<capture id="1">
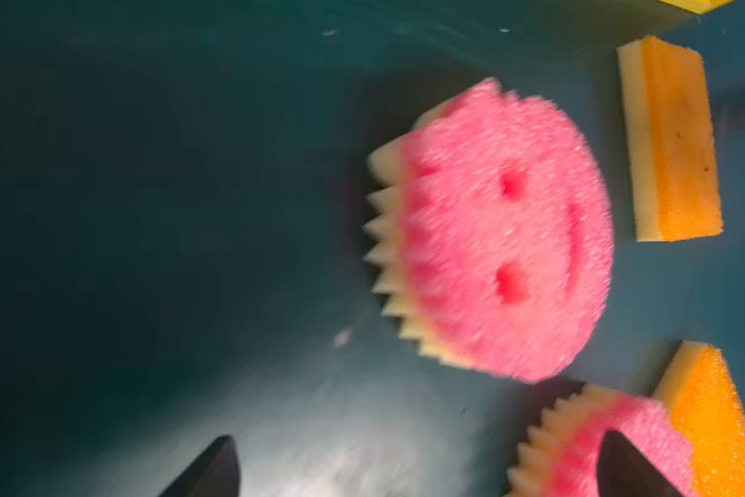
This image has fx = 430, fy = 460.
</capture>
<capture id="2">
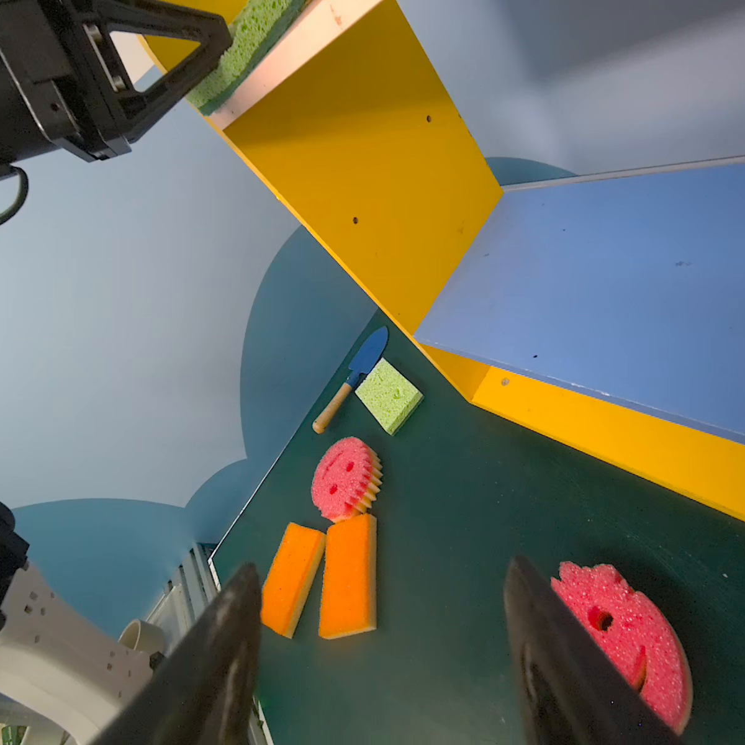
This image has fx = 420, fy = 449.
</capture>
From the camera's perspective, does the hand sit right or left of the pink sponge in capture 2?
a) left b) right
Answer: a
